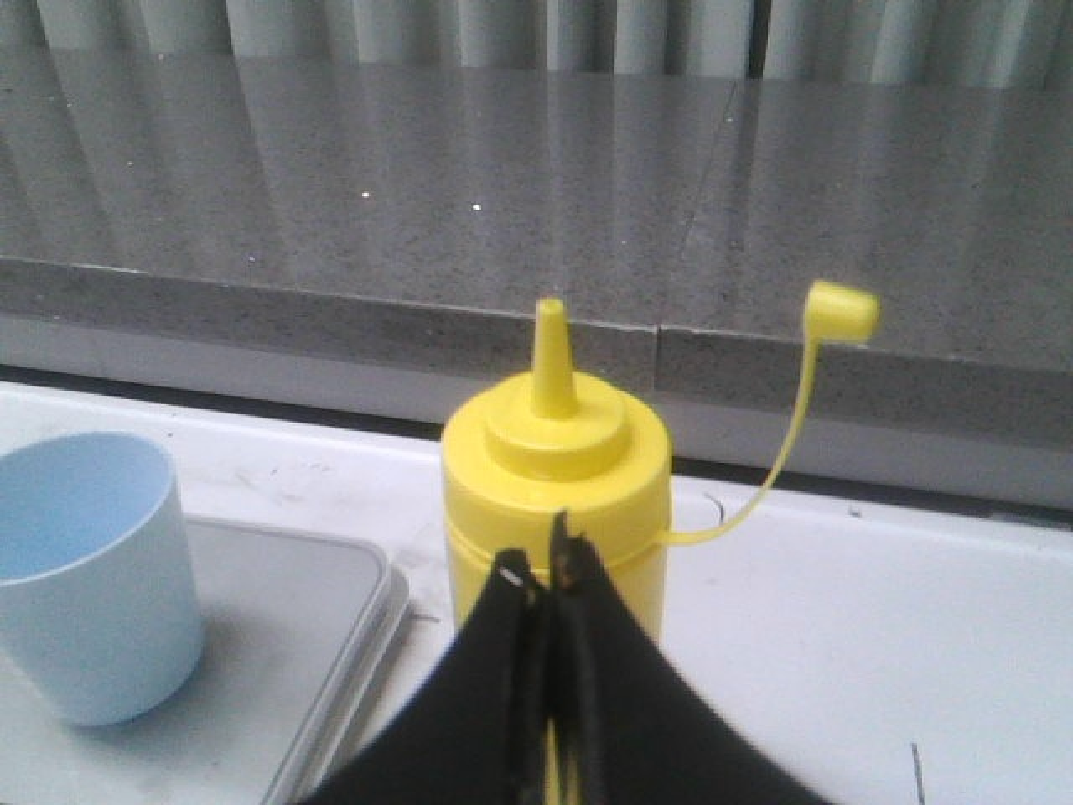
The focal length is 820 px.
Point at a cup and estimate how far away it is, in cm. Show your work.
Location: (103, 628)
Endpoints: (101, 433), (101, 723)
Size in pixels = 723 - 433 = 290 px
Real size ≈ 9.9 cm
Distance from the camera = focal length * real size / size in pixels = 820 * 9.9 / 290 = 28.0 cm
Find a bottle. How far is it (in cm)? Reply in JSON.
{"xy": [549, 443], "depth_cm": 20.2}
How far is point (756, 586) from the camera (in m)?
0.394
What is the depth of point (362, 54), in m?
1.052
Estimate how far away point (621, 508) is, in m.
0.198
